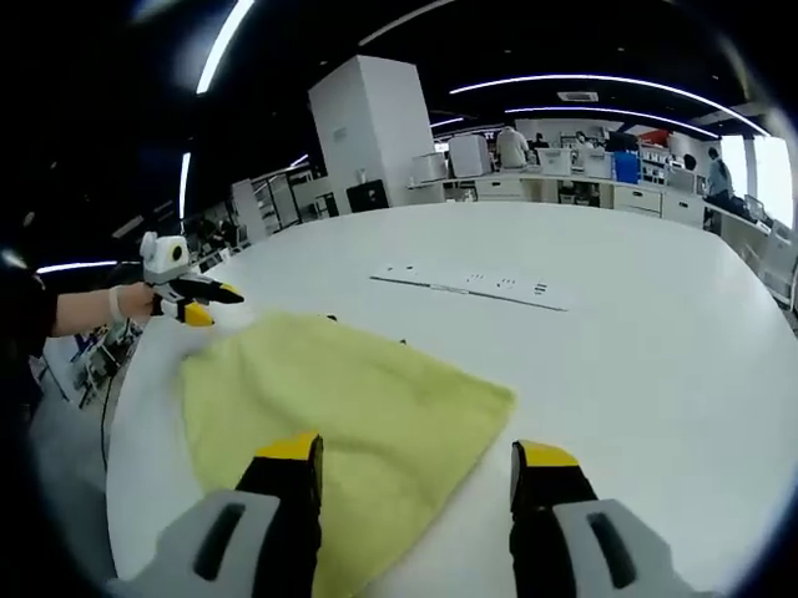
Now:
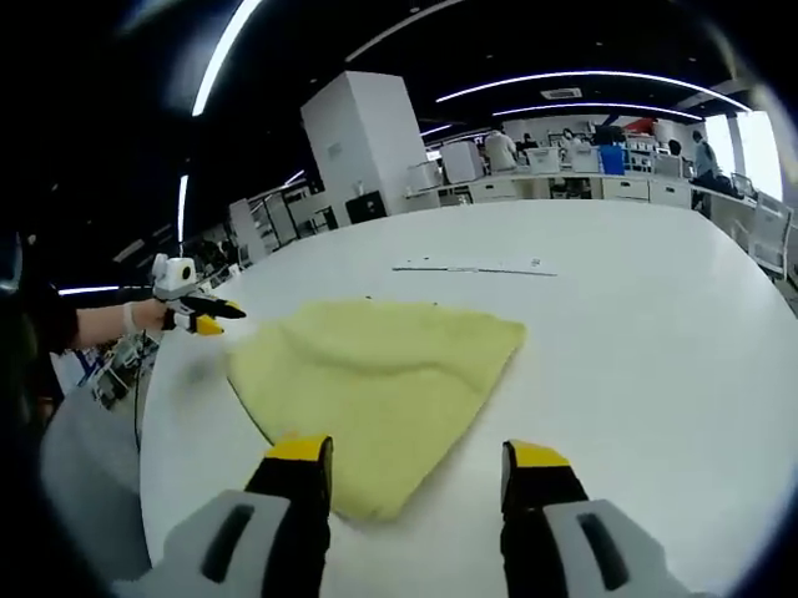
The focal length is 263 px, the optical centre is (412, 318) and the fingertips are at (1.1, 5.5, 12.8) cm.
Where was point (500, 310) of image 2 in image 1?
[488, 349]
